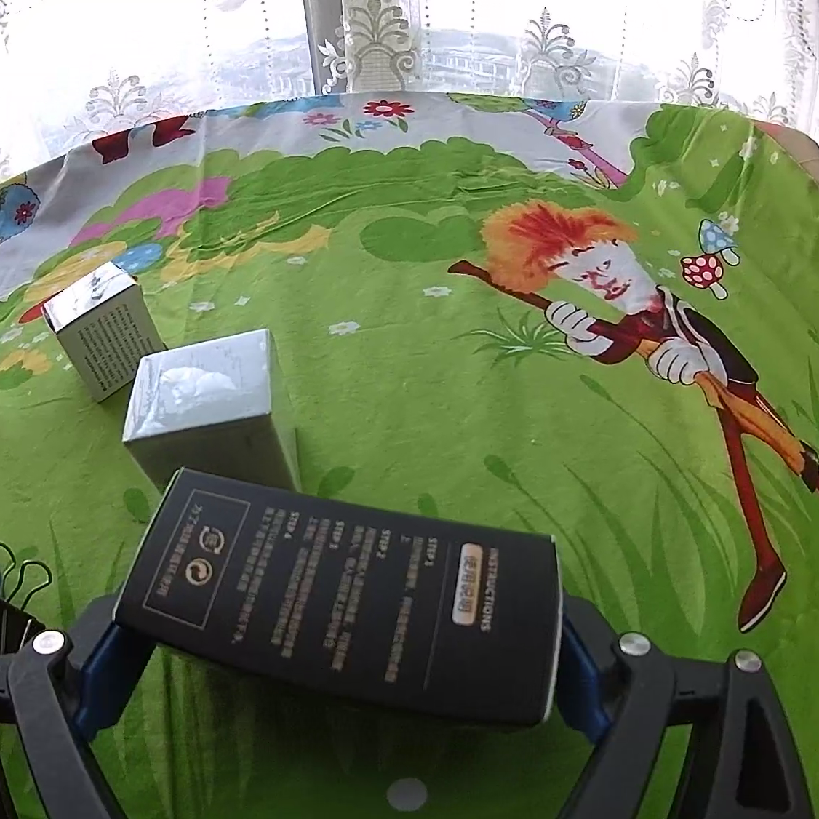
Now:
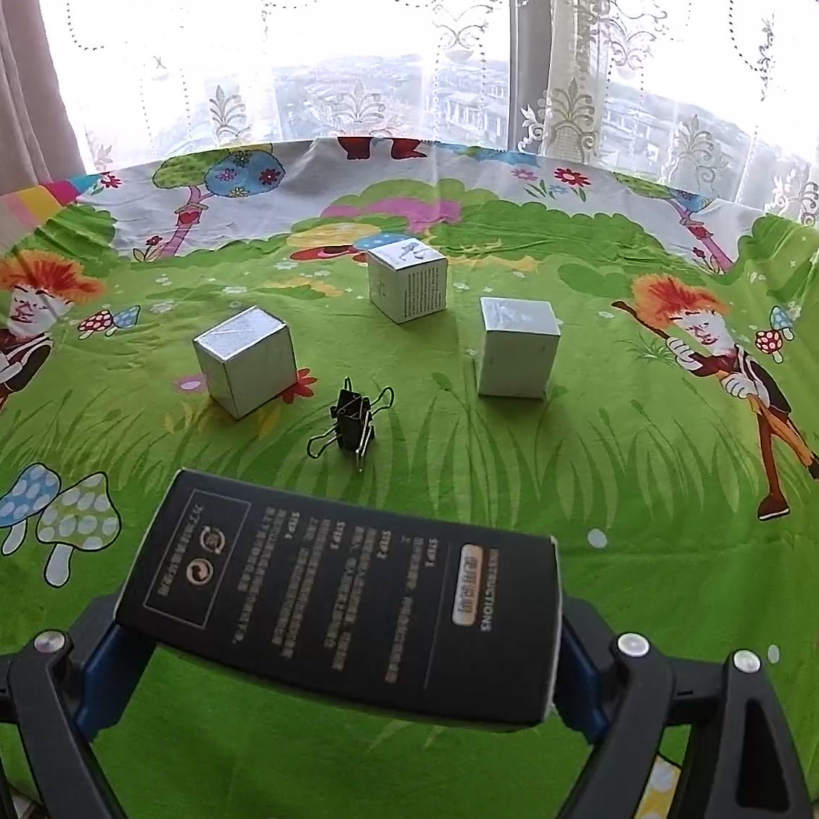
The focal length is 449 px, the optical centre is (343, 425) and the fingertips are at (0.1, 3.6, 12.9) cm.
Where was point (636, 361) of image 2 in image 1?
[493, 367]
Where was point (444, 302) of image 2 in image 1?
[157, 347]
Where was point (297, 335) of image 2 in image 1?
out of view
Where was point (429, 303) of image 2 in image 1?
[135, 357]
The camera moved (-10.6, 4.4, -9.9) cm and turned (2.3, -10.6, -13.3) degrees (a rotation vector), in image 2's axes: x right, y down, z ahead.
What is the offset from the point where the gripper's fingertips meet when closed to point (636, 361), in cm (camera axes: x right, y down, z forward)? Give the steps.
Match in image 1: (493, 367)
Lens distortion: too large to triangulate
Depth ≈ 25.4 cm
Right of the camera ≈ 19.8 cm
Down from the camera ≈ -4.3 cm
From the fingertips = (right, down, depth) - fingertips = (19.8, -4.3, 25.4) - (0.1, 3.6, 12.9) = (19.7, -7.9, 12.5) cm
If I closed now, would that point be between the fingertips? no
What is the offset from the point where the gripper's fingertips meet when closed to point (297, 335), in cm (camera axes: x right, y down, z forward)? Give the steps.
Match in image 1: out of view, so can't triangulate
Depth ≈ 28.9 cm
Right of the camera = (x - centre x) × depth / focal length = (297 - 343) × 28.9 / 449 = -3.0 cm
Down from the camera = (y - centre y) × depth / focal length = (335 - 425) × 28.9 / 449 = -5.8 cm
From the fingertips = (right, down, depth) - fingertips = (-3.0, -5.8, 28.9) - (0.1, 3.6, 12.9) = (-3.1, -9.4, 16.0) cm
If I closed now, would that point be between the fingertips? no
